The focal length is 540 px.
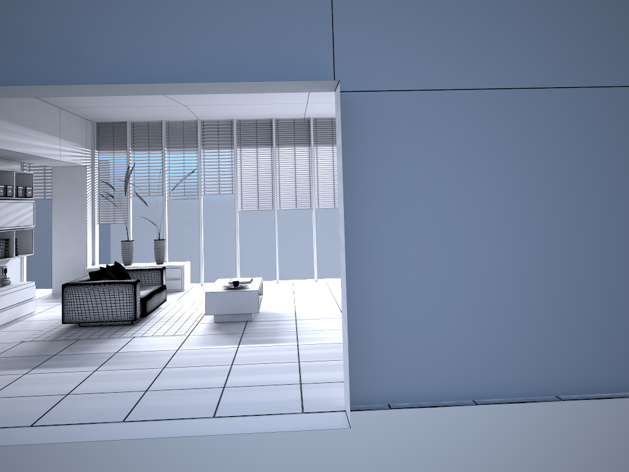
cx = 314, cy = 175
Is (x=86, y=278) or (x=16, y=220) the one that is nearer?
(x=86, y=278)

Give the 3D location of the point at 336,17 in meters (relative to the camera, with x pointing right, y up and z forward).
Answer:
(0.16, 1.15, 3.93)

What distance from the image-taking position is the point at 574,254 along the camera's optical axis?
3926 mm

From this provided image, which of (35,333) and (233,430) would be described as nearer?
(233,430)

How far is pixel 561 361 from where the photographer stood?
3.88m

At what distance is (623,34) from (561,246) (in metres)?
1.65

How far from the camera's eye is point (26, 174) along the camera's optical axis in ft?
27.1

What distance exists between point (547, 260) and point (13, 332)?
598 cm

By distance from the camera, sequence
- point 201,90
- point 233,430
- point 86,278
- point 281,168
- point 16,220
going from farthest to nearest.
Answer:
point 281,168 → point 16,220 → point 86,278 → point 201,90 → point 233,430

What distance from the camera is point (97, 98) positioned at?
7874mm

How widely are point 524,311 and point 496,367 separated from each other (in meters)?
0.45

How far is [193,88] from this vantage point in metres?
3.65

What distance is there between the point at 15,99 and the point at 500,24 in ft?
20.2

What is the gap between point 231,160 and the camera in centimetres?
1014

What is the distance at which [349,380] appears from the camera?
344cm

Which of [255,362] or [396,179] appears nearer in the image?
[396,179]

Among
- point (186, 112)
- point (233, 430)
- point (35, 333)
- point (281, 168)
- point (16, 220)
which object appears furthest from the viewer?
point (281, 168)

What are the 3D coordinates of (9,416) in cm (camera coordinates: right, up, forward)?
(-213, -168, 378)

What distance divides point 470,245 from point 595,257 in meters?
0.92

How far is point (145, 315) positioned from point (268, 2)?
452 cm

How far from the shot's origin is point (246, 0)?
391 cm

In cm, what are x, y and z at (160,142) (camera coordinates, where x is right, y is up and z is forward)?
(-293, 64, 1028)

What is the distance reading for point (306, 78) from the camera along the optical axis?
3.90m
